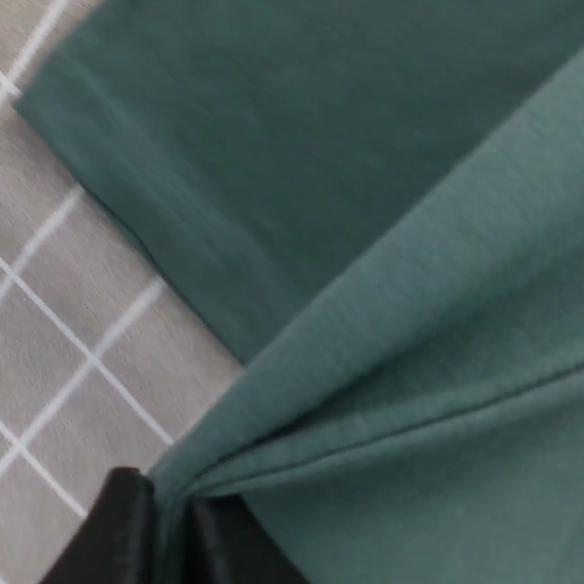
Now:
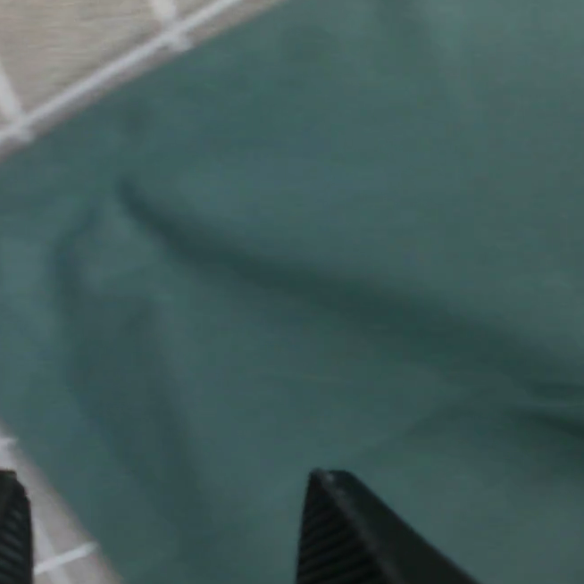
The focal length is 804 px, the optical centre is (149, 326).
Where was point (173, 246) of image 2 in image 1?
[157, 121]
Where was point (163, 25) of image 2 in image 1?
out of view
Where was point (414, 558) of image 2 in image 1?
on the gripper
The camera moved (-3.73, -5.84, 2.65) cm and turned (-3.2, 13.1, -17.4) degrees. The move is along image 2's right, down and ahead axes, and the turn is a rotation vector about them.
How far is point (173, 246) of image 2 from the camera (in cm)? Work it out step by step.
Match in image 1: (157, 121)
Lens distortion: small
Corrected for the turn = (157, 121) rotated by (3.2, -13.1, 17.4) degrees = (43, 53)
Disparity in y = 53 − 246 = -193 px
Pixels from centre = 53 − 326 = -273 px
Depth = (focal length × move down − pixels from centre × move ahead) ÷ disparity = (804 × (-5.84) − (-273) × 2.65) ÷ (-193) = (-4695.36 − (-723.45)) ÷ (-193) = -3971.91 ÷ (-193) = 20.6 cm
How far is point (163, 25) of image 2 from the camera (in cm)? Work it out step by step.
Match in image 1: out of view, so can't triangulate
Depth by eye ≈ 20.3 cm
